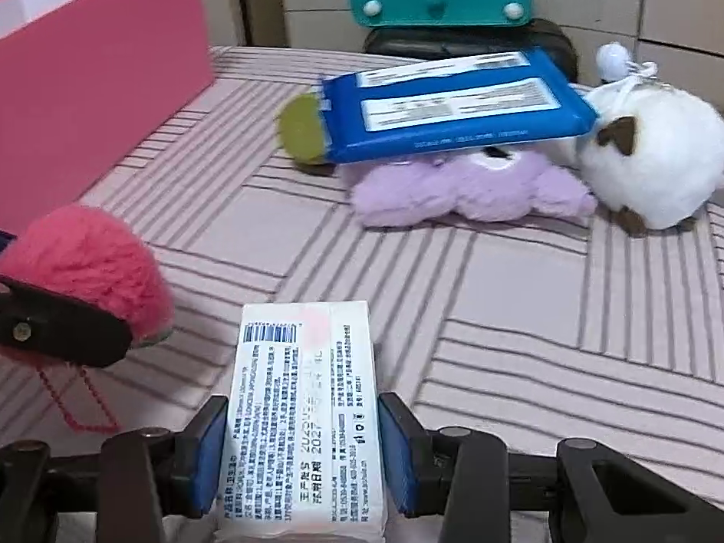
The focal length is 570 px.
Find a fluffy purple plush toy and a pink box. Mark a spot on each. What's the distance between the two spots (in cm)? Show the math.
Fluffy purple plush toy: pixel (486, 184), depth ~ 24.8 cm
Pink box: pixel (18, 94), depth ~ 25.5 cm
Gap across the image ~ 23.4 cm
Depth gap = 25.5 - 24.8 = 0.7 cm
Distance = sqrt(gap across the image**2 + depth gap**2) = sqrt(23.4**2 + 0.7**2) = 23.4 cm
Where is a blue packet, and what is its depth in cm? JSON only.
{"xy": [508, 97], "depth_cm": 25.2}
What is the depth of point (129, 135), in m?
0.349
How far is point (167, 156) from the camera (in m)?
0.344
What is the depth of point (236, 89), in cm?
41.1
